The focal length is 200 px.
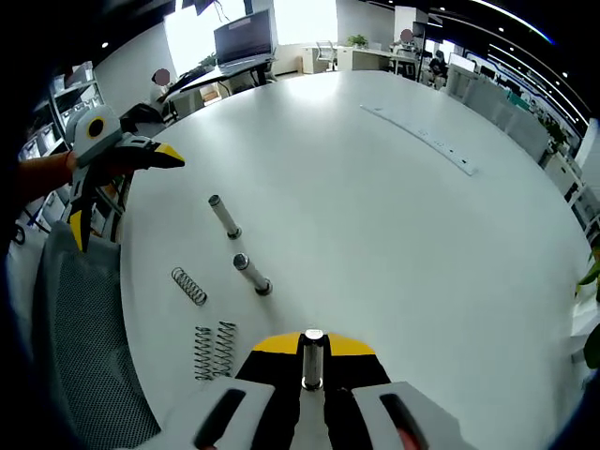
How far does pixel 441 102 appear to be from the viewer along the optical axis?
18.53 inches

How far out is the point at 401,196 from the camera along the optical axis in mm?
230

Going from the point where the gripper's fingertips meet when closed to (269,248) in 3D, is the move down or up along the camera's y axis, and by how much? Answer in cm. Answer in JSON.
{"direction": "up", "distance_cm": 5.2}

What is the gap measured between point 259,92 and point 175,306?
66.6cm

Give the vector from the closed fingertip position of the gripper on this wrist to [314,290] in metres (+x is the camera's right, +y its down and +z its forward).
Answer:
(0.001, -0.016, 0.052)

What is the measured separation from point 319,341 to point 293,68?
191.97 inches

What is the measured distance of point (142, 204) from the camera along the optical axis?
26.8 cm

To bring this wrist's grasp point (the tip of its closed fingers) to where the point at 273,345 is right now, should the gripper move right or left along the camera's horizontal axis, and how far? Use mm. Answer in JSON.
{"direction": "left", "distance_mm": 22}

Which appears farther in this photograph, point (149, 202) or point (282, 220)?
point (149, 202)

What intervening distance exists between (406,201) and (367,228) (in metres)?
0.072

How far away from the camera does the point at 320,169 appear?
0.264 meters

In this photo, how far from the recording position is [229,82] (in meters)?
1.749

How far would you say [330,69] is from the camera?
2978 mm

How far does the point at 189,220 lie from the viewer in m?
0.234

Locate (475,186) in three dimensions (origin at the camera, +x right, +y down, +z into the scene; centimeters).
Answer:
(28.2, -9.1, 24.0)

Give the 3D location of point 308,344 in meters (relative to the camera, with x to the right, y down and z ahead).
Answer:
(0.000, 0.059, 0.101)

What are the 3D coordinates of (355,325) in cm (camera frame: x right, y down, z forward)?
(4.0, 7.4, 15.7)

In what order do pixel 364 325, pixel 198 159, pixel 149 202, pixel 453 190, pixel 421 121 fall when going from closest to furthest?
pixel 364 325, pixel 453 190, pixel 149 202, pixel 198 159, pixel 421 121

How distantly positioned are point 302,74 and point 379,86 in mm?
3963

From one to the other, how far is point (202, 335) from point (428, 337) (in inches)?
8.38

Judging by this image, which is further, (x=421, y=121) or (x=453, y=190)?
(x=421, y=121)

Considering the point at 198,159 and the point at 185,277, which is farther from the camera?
the point at 198,159

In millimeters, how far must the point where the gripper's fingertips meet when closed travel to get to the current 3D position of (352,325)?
48

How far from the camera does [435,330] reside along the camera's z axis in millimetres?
145

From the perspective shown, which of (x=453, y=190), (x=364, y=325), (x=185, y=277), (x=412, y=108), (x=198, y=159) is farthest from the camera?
(x=412, y=108)

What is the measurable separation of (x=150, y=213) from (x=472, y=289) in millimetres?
464

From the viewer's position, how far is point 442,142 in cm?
30.7
